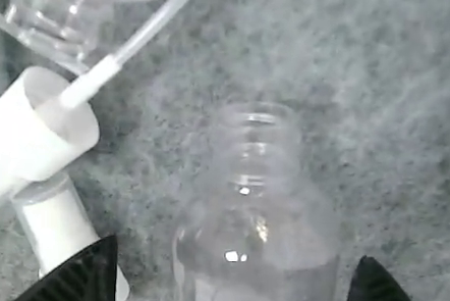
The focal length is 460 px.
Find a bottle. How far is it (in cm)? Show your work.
Position in the image: (255, 241)
Opposite edges: (174, 263), (336, 263)
Size in pixels = 336 − 174 = 162 px
Actual size ≈ 4.9 cm
Distance from the camera = focal length × actual size ÷ size in pixels = 460 × 4.9 ÷ 162 = 13.9 cm
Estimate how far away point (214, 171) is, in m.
0.131
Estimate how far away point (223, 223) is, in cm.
13.7
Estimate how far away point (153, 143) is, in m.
0.128
